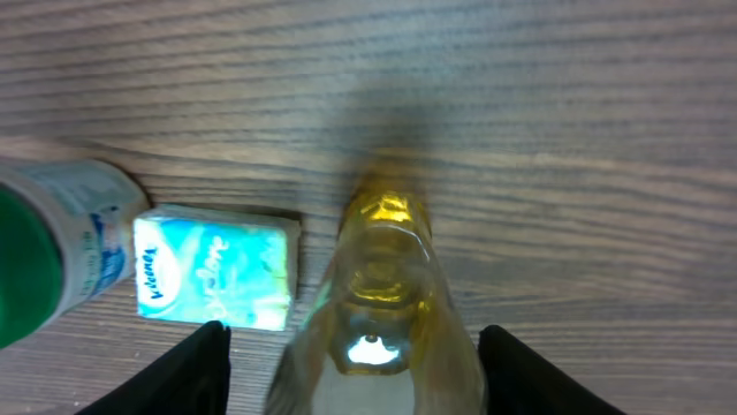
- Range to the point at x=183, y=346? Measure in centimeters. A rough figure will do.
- 8 cm
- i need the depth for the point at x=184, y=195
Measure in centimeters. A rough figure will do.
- 19 cm
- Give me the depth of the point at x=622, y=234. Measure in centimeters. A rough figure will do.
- 18 cm
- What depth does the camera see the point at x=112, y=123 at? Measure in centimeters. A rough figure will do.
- 19 cm
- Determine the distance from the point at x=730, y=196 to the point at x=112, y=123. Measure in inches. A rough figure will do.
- 12 in
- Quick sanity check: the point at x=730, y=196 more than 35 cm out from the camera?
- no
